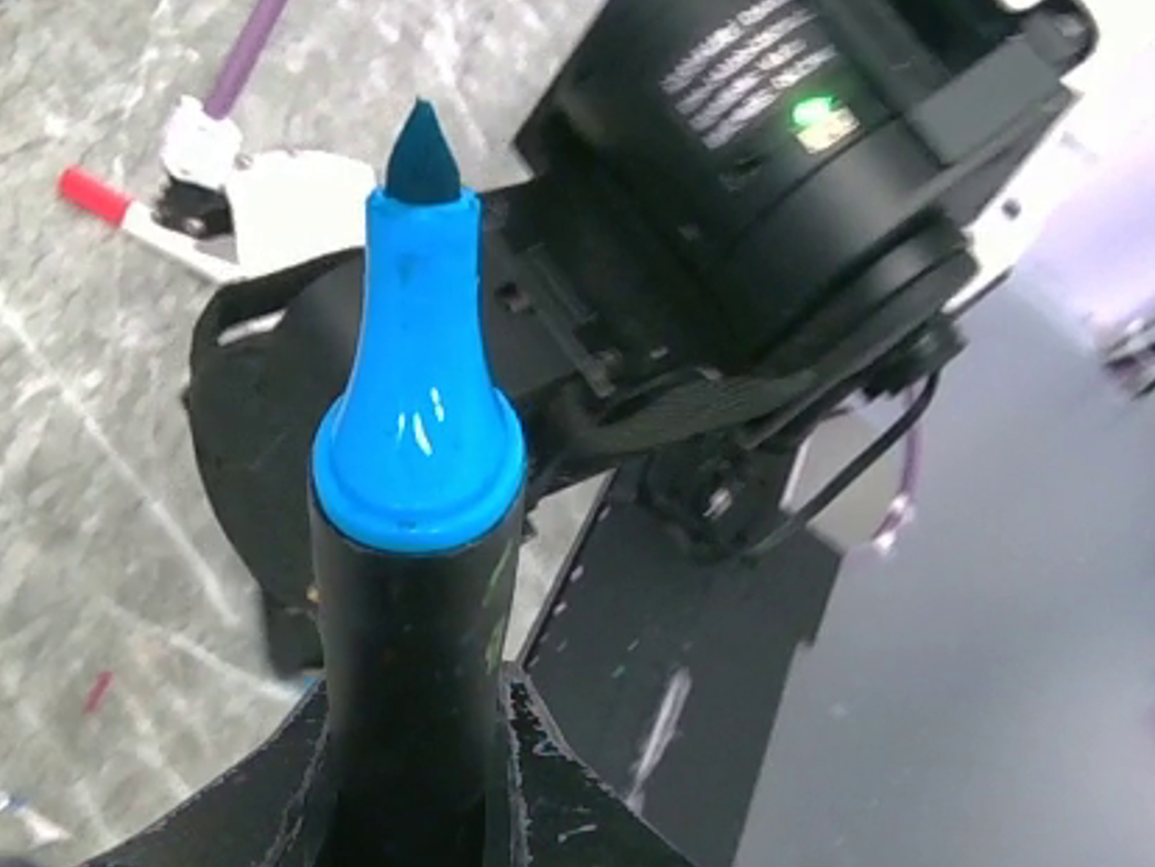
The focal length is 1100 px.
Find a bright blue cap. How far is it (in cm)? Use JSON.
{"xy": [422, 444], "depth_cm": 7.8}
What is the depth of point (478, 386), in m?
0.079
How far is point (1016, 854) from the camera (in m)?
0.523
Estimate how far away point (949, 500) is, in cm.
61.7
